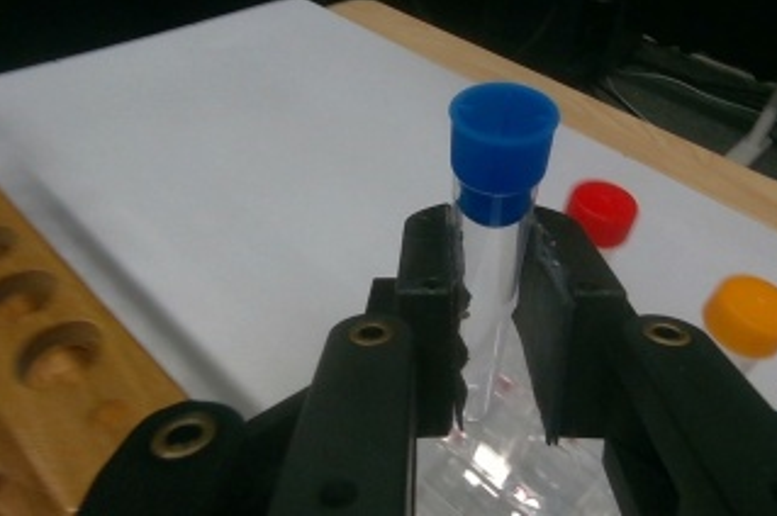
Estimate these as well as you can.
the short blue-capped tube at (x=502, y=113) width ... 1.2 cm
the short blue-capped tube at (x=502, y=113) length estimate ... 1.9 cm
